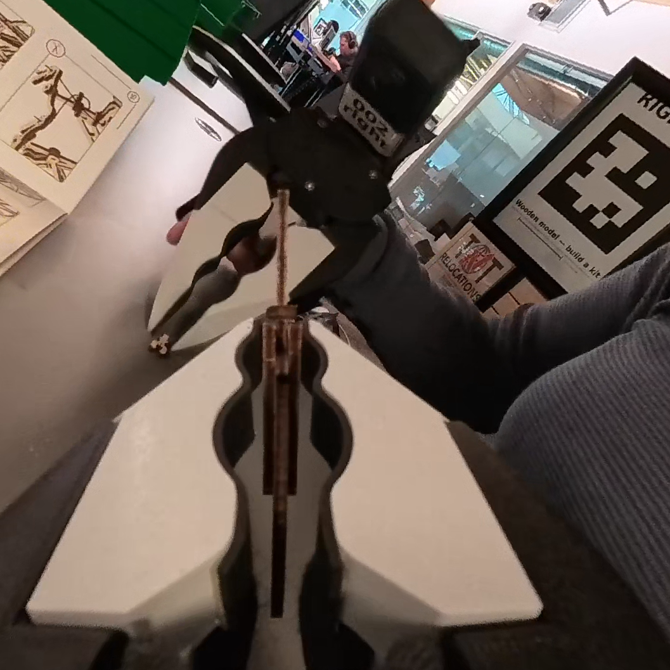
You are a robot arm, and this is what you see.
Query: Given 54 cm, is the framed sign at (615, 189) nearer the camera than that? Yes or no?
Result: No.
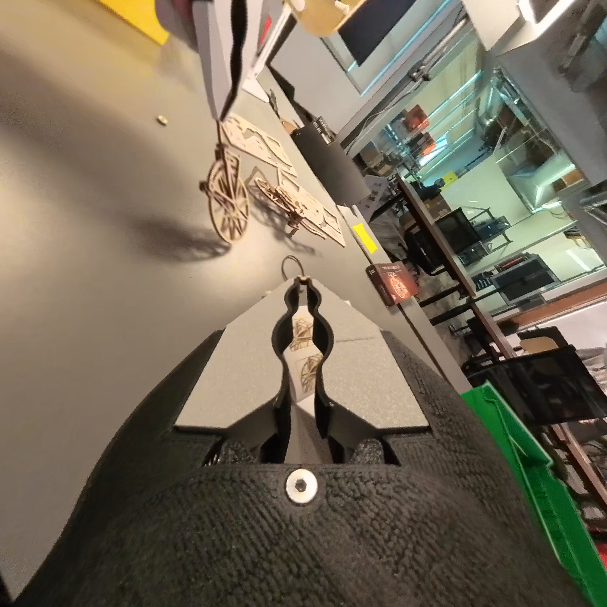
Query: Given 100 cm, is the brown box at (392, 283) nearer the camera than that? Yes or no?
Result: Yes.
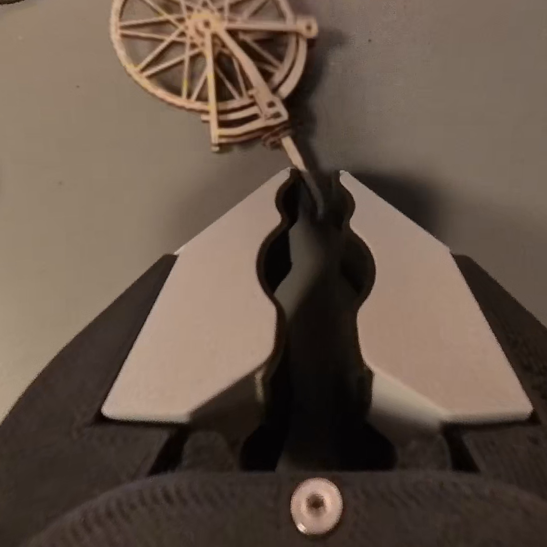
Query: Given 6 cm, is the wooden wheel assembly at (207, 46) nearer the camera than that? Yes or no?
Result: No.
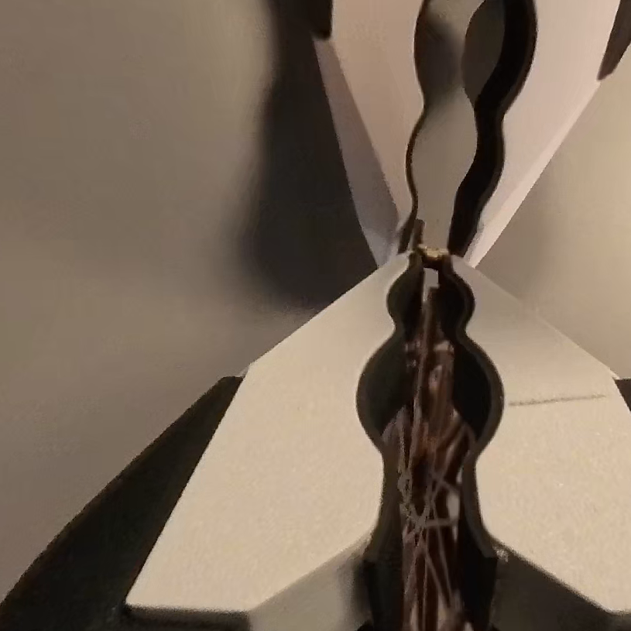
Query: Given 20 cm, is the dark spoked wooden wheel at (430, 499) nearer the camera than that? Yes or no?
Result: Yes.
